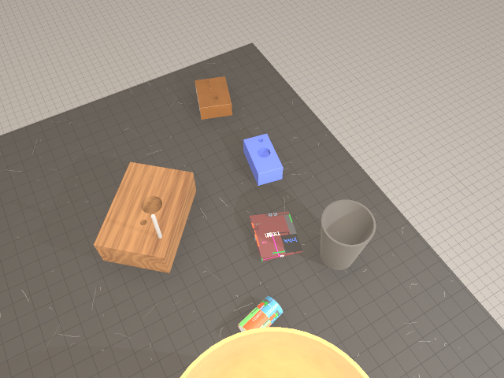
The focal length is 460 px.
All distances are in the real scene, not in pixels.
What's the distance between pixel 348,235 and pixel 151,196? ~0.322 m
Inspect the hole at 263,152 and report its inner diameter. ~0.023 m
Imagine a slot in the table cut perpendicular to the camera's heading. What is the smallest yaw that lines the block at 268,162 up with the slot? ~71 deg
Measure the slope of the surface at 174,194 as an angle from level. ~0 deg
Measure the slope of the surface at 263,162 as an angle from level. ~0 deg
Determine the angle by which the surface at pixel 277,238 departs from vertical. ~78 deg
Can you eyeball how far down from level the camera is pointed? ~56 deg
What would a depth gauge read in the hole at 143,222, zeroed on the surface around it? ~0.014 m
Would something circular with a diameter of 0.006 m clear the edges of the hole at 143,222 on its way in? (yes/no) Yes
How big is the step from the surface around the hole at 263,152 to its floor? ~0.010 m
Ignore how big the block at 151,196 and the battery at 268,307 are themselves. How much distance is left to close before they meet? ~0.140 m
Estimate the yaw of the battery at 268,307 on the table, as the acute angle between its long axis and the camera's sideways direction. ~45 deg
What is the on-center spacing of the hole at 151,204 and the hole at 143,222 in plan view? ~0.034 m
